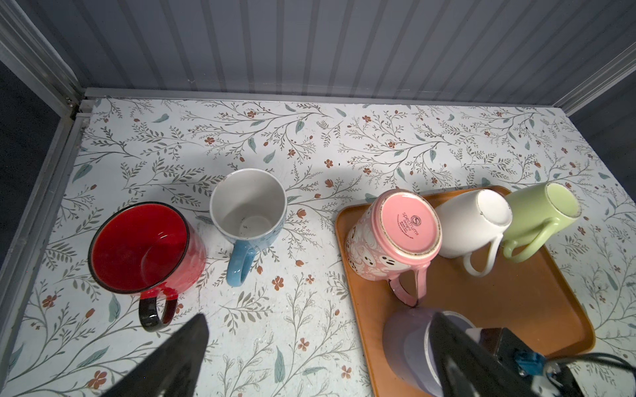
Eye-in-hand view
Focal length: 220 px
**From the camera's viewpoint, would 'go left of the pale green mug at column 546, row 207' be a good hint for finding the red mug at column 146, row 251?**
Yes.

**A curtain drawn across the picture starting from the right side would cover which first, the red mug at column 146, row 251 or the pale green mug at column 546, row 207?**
The pale green mug.

